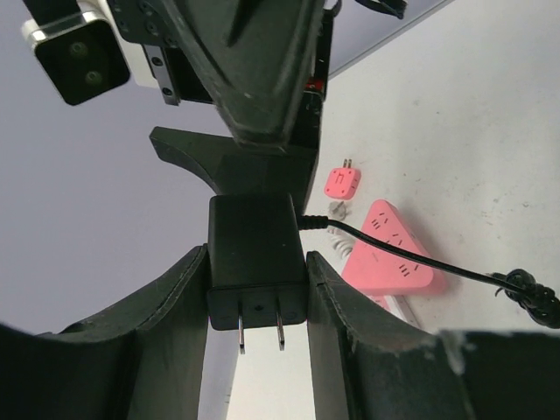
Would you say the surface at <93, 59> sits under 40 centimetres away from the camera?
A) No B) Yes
B)
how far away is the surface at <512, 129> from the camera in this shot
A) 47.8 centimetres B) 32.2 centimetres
A)
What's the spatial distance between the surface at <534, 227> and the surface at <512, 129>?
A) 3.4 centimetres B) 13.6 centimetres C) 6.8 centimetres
B)
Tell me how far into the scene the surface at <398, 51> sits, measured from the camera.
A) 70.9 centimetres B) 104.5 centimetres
A)
